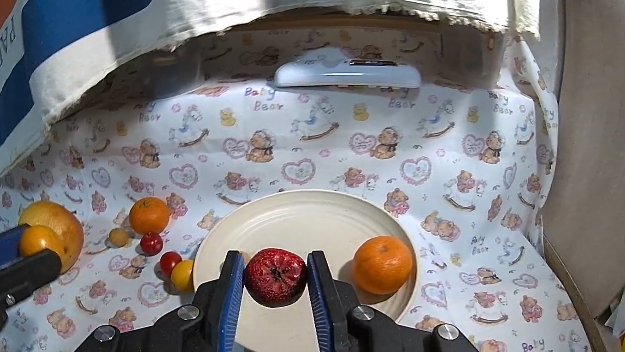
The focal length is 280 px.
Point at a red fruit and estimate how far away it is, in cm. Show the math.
Location: (274, 273)
Opposite edges: (275, 248), (275, 307)
Size in the image = 307 - 248 = 59 px
Physical size ≈ 2.5 cm
Depth = focal length · physical size / size in the image = 280 · 2.5 / 59 = 11.9 cm
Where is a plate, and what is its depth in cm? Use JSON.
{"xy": [302, 221], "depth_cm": 30.1}
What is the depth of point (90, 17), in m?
0.18
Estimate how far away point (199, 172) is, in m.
0.32
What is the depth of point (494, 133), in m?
0.24
